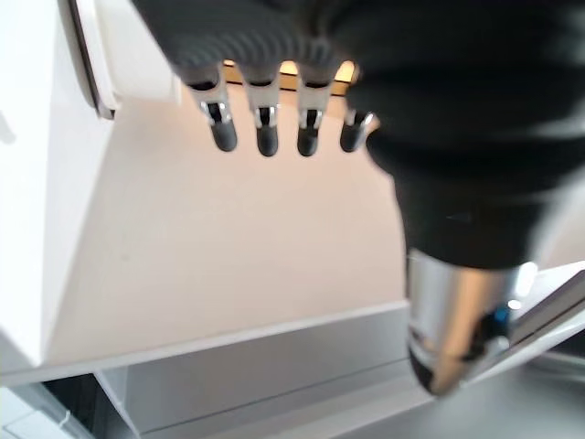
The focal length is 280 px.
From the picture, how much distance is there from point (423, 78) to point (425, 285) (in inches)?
2.06

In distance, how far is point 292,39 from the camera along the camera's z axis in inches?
2.65

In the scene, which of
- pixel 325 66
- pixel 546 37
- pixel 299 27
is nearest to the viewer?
pixel 546 37

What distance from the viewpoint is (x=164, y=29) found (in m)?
0.070

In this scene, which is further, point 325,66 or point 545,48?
point 325,66

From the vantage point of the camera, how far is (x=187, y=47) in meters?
0.075

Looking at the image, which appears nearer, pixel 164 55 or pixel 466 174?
pixel 466 174

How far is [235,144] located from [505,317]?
0.151 m

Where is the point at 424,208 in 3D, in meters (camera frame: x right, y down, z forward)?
(0.029, -0.007, 0.066)

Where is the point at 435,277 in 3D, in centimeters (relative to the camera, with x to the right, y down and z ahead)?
(3.6, 1.1, 7.6)

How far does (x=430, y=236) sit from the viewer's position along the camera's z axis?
2.77 inches

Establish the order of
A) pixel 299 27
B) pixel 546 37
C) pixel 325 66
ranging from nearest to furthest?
pixel 546 37, pixel 299 27, pixel 325 66

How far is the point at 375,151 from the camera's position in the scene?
6.9cm

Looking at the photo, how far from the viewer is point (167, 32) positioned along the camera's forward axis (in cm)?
7.0

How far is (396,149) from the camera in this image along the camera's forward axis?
2.49 inches

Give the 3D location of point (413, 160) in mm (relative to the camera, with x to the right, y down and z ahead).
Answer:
(24, -16, 61)

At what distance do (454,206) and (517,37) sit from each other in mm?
30

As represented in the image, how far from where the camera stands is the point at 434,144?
5.7 centimetres

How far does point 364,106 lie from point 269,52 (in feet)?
0.098

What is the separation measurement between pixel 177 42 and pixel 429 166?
69mm

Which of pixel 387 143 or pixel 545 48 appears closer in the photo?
pixel 545 48

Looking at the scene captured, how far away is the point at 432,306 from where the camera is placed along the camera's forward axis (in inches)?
3.18
